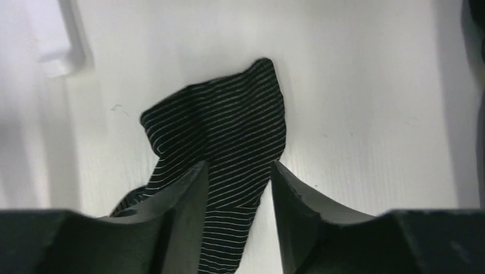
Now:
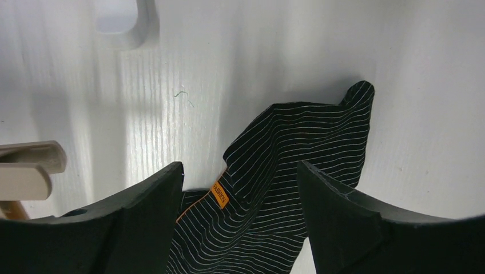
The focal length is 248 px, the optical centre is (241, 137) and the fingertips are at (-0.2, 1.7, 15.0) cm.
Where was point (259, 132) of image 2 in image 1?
[179, 108]
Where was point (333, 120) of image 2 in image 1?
[242, 88]
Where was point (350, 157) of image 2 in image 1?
[271, 125]
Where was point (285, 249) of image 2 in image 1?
[233, 225]
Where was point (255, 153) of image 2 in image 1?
[181, 128]
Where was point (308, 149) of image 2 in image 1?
[231, 122]
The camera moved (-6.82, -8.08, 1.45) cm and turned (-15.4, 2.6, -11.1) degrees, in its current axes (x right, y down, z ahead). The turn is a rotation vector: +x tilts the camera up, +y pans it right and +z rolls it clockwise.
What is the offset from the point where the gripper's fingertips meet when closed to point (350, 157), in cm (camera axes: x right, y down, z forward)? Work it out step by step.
Same point in image 1: (271, 125)
Lens distortion: small
Corrected for the turn = (271, 125) rotated by (15.4, -2.6, 11.1) degrees = (269, 62)
Shift in y = 62 - 157 = -95 px
Pixels from centre = 62 - 137 = -75 px
Depth = (focal length * move down - pixels from centre * move ahead) / shift = (248 * (-8.08) - (-75) * 1.45) / (-95) = (-2003.84 - (-108.75)) / (-95) = -1895.09 / (-95) = 19.9 cm
Right of the camera = (x - centre x) * depth / focal length = (350 - 241) * 19.9 / 248 = 8.7 cm
Down from the camera = (y - centre y) * depth / focal length = (157 - 137) * 19.9 / 248 = 1.6 cm
From the fingertips = (right, down, depth) - fingertips = (8.7, 1.6, 19.9) - (-0.2, 1.7, 15.0) = (8.9, -0.1, 4.9) cm
Would closing now pinch that exact spot? no
